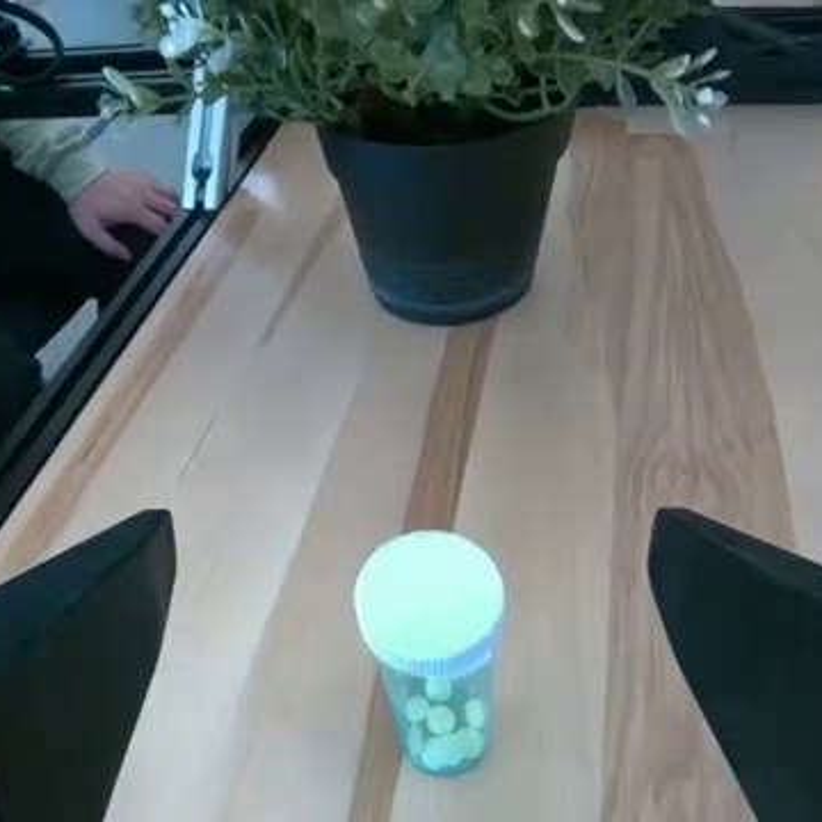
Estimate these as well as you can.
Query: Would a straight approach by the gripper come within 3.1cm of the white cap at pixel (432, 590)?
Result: Yes.
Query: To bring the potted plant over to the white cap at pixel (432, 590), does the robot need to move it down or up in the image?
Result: Down.
